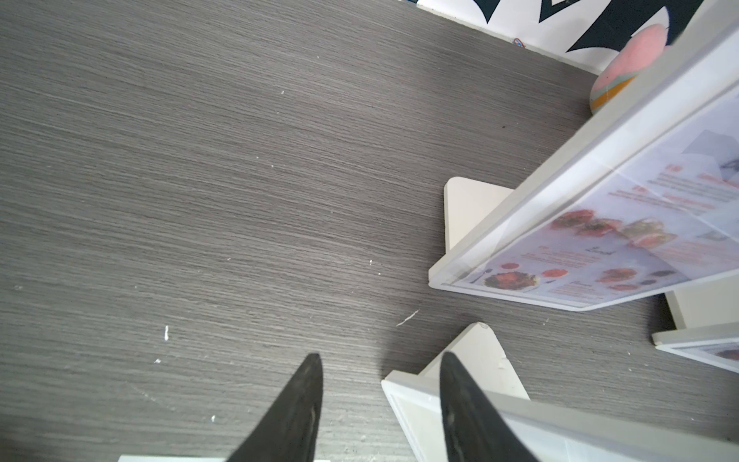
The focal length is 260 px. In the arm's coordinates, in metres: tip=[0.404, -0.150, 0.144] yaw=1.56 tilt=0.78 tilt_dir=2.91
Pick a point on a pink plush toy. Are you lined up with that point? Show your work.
Pink plush toy: at (642, 50)
Where the gripper would land if it went straight down: (344, 332)
Error right in the picture ≈ 0.290 m
Error up in the picture ≈ 0.252 m
Picture right, in the arm's axes = (cos(yaw), sin(yaw)) = (cos(1.56), sin(1.56)) = (0.011, 1.000)
Picture up, in the arm's axes = (-sin(yaw), cos(yaw)) = (-1.000, 0.011)
Move = error right × picture right + error up × picture up = 0.290 × (0.011, 1.000) + 0.252 × (-1.000, 0.011) = (-0.249, 0.293) m
New position = tip + move = (0.404, -0.150) + (-0.249, 0.293) = (0.155, 0.143) m
Distance to move = √((-0.249)² + 0.293²) = 0.385 m
Lined up (within 0.02 m)? 0.385 ≥ 0.02, so no
